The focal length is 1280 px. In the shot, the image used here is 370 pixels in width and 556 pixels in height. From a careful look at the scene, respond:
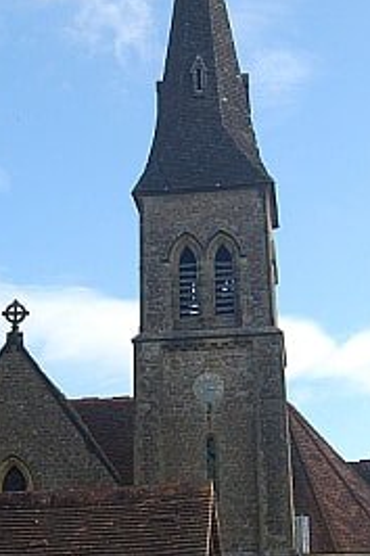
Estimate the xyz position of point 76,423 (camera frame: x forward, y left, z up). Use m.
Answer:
(36.37, 3.11, -4.16)

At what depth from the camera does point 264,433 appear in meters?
35.5

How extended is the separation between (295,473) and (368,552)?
11.2ft

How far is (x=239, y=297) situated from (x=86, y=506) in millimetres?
22936

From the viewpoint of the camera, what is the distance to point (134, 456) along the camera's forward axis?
3572 centimetres

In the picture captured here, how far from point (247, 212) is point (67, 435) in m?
8.54

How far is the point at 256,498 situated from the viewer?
34.9m

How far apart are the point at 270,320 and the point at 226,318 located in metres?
1.28

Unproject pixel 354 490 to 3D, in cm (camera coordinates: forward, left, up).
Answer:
(3855, -511, -640)

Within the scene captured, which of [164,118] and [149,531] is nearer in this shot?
[149,531]

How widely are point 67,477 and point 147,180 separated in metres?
9.45

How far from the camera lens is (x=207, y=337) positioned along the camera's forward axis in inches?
1449

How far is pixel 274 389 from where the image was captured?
118 feet

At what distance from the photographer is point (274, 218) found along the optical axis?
139 feet

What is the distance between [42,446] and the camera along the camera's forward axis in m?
36.2

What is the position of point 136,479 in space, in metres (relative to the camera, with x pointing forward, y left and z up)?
(35.21, 1.32, -5.61)

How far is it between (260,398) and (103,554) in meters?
22.4

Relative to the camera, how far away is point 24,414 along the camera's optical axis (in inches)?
1443

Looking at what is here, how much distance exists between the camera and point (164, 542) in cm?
1382

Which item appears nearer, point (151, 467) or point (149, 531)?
point (149, 531)
